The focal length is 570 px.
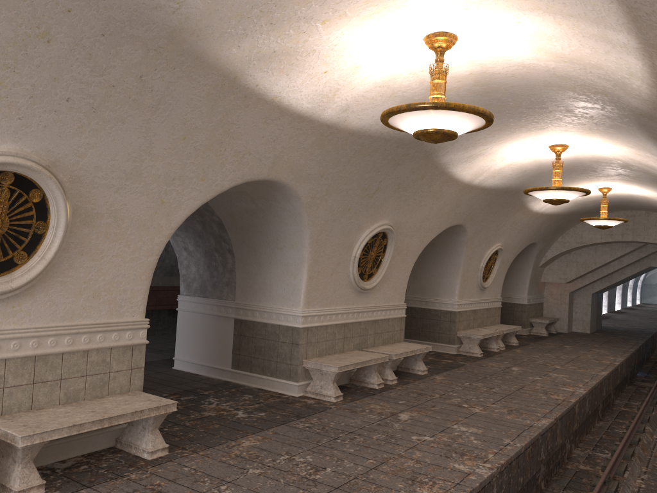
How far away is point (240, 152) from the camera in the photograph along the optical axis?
6001 millimetres

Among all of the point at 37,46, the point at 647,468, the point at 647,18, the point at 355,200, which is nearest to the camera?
the point at 647,18

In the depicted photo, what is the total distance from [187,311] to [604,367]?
896 cm

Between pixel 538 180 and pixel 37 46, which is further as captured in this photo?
pixel 538 180

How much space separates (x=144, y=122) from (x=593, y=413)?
10184mm

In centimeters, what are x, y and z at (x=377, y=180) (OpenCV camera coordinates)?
(71, -95, 823)

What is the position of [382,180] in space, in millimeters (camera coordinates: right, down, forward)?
(794, -963, 8329)

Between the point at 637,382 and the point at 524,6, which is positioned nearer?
the point at 524,6

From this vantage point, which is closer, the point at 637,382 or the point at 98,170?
the point at 98,170

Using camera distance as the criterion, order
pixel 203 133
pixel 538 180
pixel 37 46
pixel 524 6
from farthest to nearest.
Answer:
1. pixel 538 180
2. pixel 203 133
3. pixel 524 6
4. pixel 37 46

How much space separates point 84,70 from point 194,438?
3.75 meters

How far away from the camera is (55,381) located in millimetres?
5076

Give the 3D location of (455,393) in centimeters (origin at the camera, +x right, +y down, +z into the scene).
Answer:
(199, 229, 890)

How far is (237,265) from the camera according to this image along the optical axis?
880cm

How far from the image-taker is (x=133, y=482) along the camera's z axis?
15.5 ft

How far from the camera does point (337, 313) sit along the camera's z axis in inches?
349

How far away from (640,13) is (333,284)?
600cm

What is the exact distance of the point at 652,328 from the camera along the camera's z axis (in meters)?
23.1

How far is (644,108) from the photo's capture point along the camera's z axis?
5.60 meters

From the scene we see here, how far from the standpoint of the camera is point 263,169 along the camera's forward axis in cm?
644

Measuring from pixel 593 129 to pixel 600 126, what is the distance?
341mm

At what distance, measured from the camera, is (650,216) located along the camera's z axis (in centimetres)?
1674

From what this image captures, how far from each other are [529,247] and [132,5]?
1540 centimetres
